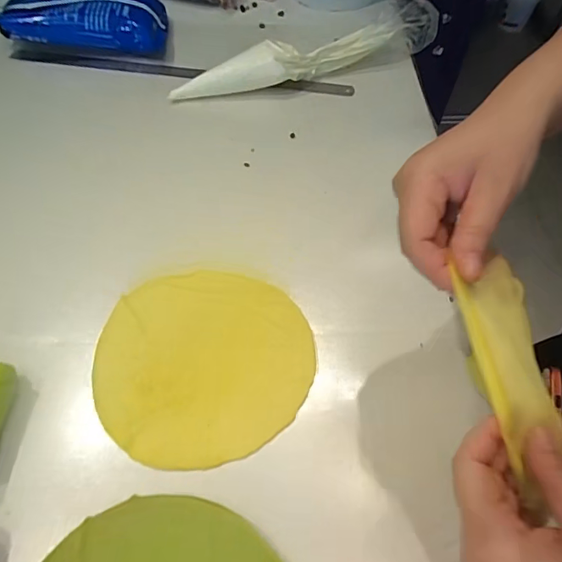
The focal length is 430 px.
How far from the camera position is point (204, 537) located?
316 mm

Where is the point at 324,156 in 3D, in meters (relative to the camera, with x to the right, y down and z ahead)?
(0.057, -0.163, 0.578)

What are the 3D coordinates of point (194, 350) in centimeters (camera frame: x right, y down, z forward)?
(-8.3, 6.8, 41.3)

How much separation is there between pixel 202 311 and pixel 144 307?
5.9 cm

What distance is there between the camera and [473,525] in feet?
0.635

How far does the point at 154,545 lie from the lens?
0.311 meters

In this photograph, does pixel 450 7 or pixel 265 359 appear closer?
pixel 265 359

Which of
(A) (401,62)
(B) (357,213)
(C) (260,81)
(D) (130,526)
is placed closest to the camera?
(D) (130,526)

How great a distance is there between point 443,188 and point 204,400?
0.864 feet

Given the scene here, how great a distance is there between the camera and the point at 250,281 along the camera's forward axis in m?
0.450

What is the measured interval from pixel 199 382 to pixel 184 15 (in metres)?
0.665

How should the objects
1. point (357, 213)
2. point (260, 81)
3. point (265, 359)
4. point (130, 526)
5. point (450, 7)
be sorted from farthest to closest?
point (450, 7), point (260, 81), point (357, 213), point (265, 359), point (130, 526)

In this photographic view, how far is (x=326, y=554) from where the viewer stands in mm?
321

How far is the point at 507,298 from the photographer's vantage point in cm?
25.3

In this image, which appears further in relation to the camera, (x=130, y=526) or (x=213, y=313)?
(x=213, y=313)

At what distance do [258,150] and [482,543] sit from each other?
0.496 m

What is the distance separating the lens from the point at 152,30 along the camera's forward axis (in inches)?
26.89

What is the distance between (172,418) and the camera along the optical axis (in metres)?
0.369

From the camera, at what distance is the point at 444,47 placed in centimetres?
116.2

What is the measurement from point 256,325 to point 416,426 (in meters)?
0.174

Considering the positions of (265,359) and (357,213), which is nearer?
(265,359)

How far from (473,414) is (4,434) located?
403mm

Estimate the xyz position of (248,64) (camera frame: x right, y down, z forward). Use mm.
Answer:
(-44, -293, 604)
